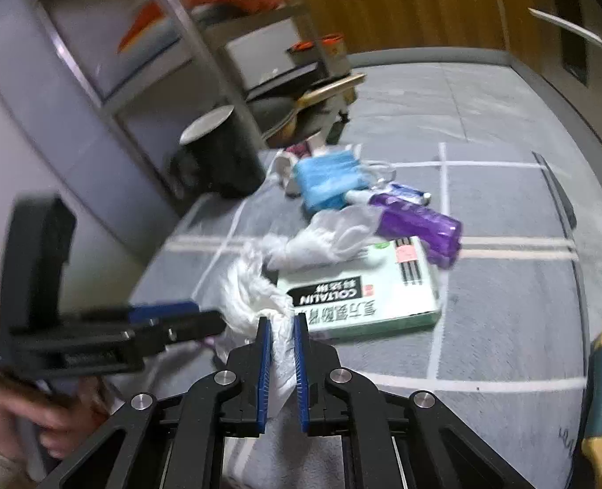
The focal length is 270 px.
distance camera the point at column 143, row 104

approximately 572 mm

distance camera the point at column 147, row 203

approximately 636 mm

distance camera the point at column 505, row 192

approximately 222 mm

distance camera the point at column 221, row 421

approximately 60 mm

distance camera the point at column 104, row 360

approximately 94 mm

